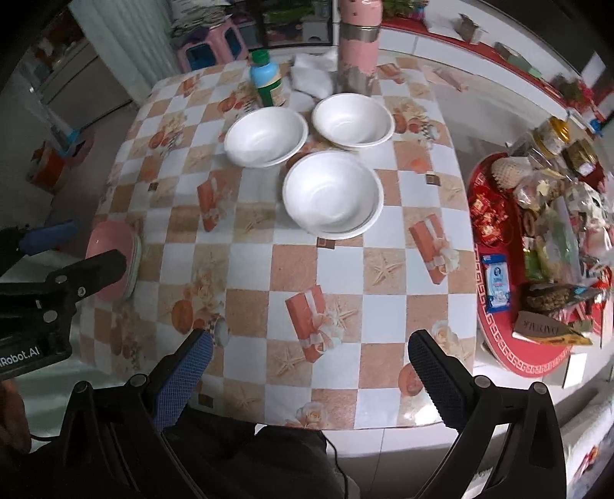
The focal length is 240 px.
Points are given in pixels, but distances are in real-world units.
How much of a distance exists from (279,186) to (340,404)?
0.323 m

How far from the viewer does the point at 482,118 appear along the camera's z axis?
3.197 ft

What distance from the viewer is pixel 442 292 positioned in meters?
0.290

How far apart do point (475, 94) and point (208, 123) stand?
174.1 cm

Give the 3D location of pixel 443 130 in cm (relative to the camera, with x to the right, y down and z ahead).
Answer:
(25.2, -24.8, 34.1)

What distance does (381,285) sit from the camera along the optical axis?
0.995ft

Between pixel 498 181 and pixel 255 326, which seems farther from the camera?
pixel 498 181

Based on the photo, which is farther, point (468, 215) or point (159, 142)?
point (159, 142)

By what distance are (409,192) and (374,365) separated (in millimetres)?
253

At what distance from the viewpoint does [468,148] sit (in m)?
0.927

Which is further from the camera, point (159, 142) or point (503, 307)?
point (503, 307)

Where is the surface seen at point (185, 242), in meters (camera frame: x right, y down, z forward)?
(-0.192, -0.031, 0.331)

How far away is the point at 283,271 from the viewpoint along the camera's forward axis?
12.39 inches

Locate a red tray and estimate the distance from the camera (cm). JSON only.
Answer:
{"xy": [494, 245], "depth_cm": 45.0}

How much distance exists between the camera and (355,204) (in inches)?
12.78

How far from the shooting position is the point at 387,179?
333mm

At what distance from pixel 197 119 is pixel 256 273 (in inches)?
14.18

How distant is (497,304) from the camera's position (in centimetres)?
44.6
